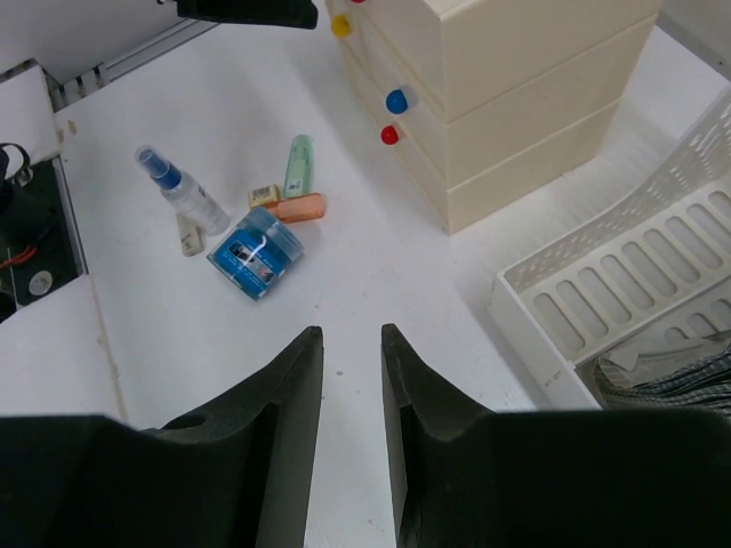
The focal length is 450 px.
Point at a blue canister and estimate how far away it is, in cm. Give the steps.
Location: (255, 256)
Endpoints: (231, 280), (283, 225)
Size in the image = sqrt((283 - 231)**2 + (280 - 225)**2) = 76 px
Physical size ~ 6.8 cm
Depth = focal length * physical size / size in the image = 450 * 6.8 / 76 = 40.3 cm
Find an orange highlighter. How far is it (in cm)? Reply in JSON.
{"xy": [305, 208], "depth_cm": 47.4}
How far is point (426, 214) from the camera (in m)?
0.46
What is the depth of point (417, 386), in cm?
9.2
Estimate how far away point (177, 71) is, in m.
0.61
